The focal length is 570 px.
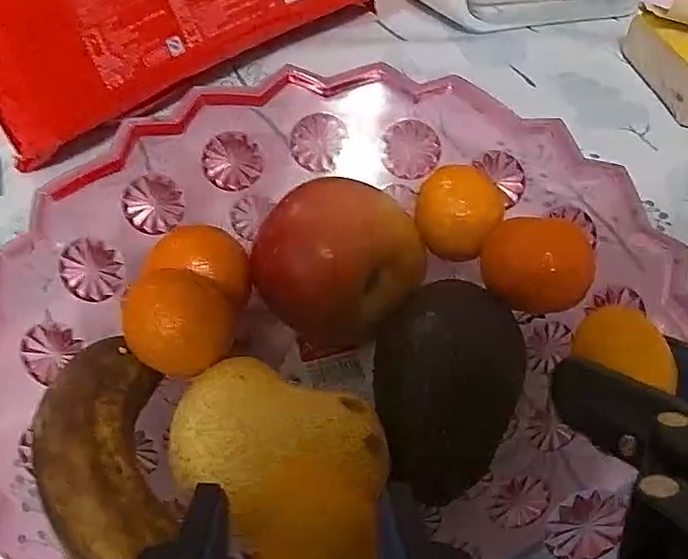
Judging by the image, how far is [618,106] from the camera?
36.8 cm

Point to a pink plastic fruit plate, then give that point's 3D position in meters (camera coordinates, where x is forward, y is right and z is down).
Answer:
[77,250], at (0.222, -0.112, -0.015)

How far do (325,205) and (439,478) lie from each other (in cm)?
10.7

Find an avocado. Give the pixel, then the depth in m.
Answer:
(444, 399), 0.179 m

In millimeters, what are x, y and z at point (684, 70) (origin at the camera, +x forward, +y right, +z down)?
(339, 248, -159)

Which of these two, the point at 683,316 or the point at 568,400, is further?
the point at 683,316

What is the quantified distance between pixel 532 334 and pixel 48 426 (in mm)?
186

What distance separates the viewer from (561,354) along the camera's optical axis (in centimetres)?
21.5

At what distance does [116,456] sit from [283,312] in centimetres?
9.1

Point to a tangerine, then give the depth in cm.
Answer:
[312, 546], 14.5 cm

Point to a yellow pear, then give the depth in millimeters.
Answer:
[270,434], 154 millimeters

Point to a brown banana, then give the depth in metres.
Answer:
(90, 461), 0.141 metres

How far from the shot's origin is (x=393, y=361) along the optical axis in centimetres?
19.1

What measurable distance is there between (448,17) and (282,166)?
0.812 ft

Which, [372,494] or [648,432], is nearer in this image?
[648,432]

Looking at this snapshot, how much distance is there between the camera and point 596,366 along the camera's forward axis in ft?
0.43

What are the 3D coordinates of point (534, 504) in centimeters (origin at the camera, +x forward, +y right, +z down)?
(17.7, 6.7, 7.5)

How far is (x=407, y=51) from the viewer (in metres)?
0.40

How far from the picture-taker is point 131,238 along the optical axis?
0.784 ft

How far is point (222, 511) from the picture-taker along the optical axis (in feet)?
0.35

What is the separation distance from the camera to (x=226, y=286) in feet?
0.69

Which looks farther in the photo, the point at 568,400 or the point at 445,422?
the point at 445,422

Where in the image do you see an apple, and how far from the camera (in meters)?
(334, 254), 0.210 meters
